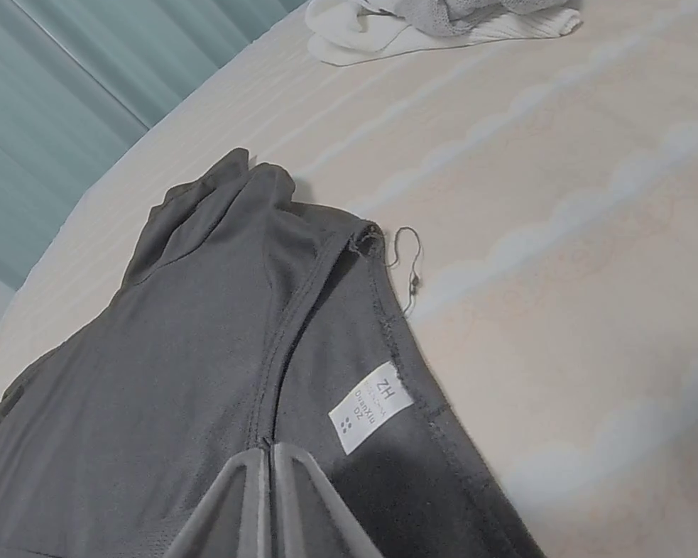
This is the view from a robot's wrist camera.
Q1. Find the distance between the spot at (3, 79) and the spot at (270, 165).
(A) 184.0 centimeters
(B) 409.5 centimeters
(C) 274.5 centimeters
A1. A

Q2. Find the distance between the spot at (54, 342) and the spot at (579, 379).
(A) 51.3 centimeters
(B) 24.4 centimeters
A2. A

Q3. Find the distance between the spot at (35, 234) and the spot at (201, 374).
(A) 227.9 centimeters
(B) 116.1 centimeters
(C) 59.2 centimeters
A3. A

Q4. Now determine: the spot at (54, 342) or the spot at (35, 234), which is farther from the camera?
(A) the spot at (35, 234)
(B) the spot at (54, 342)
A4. A

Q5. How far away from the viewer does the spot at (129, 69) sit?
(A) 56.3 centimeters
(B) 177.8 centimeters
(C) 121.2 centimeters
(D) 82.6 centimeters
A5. C

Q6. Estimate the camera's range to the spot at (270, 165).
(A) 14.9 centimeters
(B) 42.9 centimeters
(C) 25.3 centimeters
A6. C

